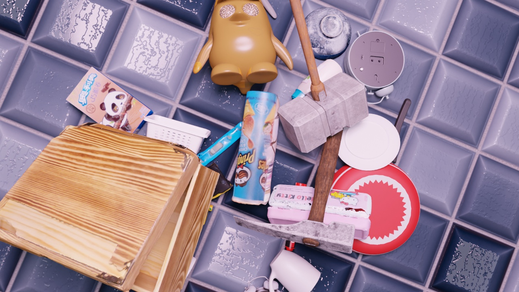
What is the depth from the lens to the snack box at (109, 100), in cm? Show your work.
Edge pixels: (78, 82), (140, 128)
Actual size parallel to the image plane ≈ 15.9 cm
Size in pixels = √((140 − 78)² + (128 − 82)²) = 77 px
Focal length ≈ 370 px
Distance = focal length × actual size ÷ size in pixels = 370 × 15.9 ÷ 77 = 76.4 cm
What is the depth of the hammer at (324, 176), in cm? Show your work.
Edge pixels: (341, 130), (341, 252)
Actual size parallel to the image plane ≈ 24.3 cm
Size in pixels = 252 − 130 = 122 px
Distance = focal length × actual size ÷ size in pixels = 370 × 24.3 ÷ 122 = 73.7 cm
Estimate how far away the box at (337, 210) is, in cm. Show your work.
Edge pixels: (267, 208), (370, 221)
Actual size parallel to the image plane ≈ 20.9 cm
Size in pixels = √((370 − 267)² + (221 − 208)²) = 104 px
Distance = focal length × actual size ÷ size in pixels = 370 × 20.9 ÷ 104 = 74.4 cm
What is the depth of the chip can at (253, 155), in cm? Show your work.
Edge pixels: (263, 91), (249, 204)
Actual size parallel to the image plane ≈ 23.7 cm
Size in pixels = √((263 − 249)² + (204 − 91)²) = 114 px
Distance = focal length × actual size ÷ size in pixels = 370 × 23.7 ÷ 114 = 76.9 cm
